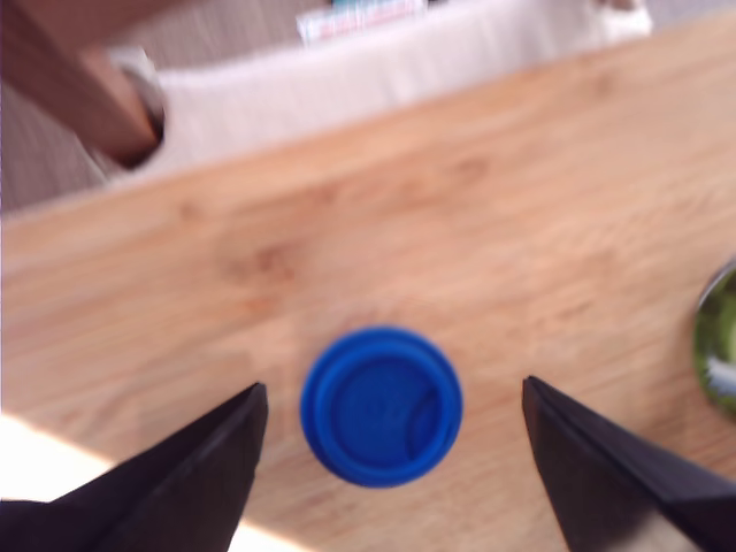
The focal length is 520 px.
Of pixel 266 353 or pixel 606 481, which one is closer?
pixel 606 481

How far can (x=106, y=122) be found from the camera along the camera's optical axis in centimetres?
23.3

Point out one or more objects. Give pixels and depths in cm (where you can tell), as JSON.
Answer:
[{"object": "wooden table", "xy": [483, 242], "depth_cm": 15.9}, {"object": "blue coffee capsule", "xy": [380, 405]}]

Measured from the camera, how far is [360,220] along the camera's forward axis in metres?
0.152

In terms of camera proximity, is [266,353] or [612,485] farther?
[266,353]

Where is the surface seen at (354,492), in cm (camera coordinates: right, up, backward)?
(-0.5, -6.6, -15.8)

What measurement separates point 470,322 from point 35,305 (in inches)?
4.80

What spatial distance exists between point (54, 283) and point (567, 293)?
0.486ft

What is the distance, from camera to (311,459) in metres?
0.155

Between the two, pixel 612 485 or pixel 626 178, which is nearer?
pixel 612 485

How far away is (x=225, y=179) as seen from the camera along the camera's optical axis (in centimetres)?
14.4

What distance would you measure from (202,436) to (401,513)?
8.5cm

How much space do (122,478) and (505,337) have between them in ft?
0.371

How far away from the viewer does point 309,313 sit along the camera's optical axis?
0.151 meters

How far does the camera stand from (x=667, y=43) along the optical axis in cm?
16.3

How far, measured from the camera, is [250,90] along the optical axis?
273 mm

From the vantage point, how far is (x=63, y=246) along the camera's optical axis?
139 millimetres

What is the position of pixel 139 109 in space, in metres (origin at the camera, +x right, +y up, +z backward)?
(-0.115, 0.081, -0.258)
